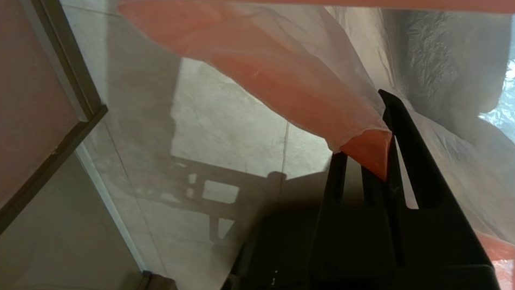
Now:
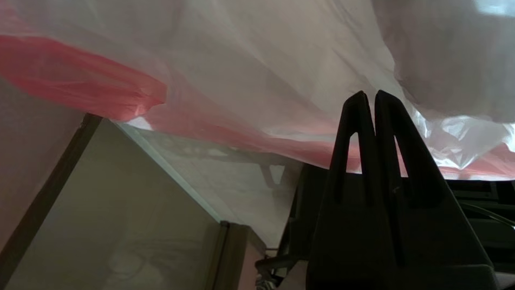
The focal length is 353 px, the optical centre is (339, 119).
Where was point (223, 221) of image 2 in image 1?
[146, 272]
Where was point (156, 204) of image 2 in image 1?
[86, 242]
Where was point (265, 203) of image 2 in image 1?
[201, 257]
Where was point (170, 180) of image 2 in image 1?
[107, 218]
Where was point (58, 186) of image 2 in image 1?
[15, 208]
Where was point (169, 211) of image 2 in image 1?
[96, 252]
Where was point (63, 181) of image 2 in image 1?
[21, 204]
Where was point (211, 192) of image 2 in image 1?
[146, 237]
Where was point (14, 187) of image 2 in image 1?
out of view
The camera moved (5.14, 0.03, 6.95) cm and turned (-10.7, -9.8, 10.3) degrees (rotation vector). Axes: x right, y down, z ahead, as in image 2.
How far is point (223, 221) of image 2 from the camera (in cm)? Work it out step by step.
Same point in image 1: (146, 272)
Lens distortion: small
Corrected for the turn = (146, 272) rotated by (10.7, 9.8, -10.3) degrees = (248, 214)
Shift in x = 248 - 223 = 25 px
Pixels from centre = 248 - 339 = -91 px
Depth = (focal length * move right - pixels from centre * move ahead) / shift = (353 * 5.14 - (-91) * 6.95) / 25 = (1814.42 - (-632.45)) / 25 = 2446.87 / 25 = 97.9 cm
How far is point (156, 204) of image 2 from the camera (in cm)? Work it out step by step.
Same point in image 1: (86, 242)
Lens distortion: small
Corrected for the turn = (86, 242) rotated by (10.7, 9.8, -10.3) degrees = (194, 196)
Shift in x = 194 - 156 = 38 px
Pixels from centre = 194 - 339 = -145 px
Depth = (focal length * move right - pixels from centre * move ahead) / shift = (353 * 5.14 - (-145) * 6.95) / 38 = (1814.42 - (-1007.75)) / 38 = 2822.17 / 38 = 74.3 cm
